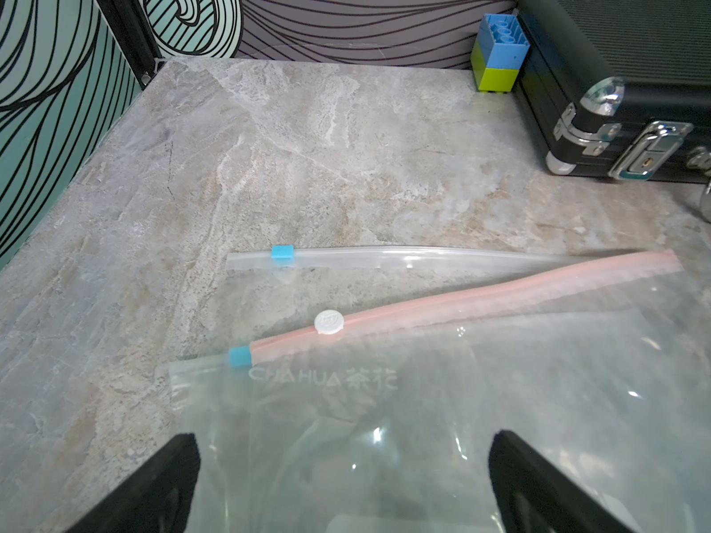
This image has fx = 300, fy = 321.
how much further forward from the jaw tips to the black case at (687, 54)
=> Approximately 0.198 meters.
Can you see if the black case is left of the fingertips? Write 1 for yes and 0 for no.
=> 0
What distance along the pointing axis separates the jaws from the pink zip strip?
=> Approximately 0.096 meters.
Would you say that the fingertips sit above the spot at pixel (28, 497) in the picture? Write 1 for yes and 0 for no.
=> 1.
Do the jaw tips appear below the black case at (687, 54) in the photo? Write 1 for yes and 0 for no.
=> 1.
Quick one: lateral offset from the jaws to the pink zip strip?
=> Right 0.091 meters.
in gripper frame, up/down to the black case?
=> Up 0.123 meters.
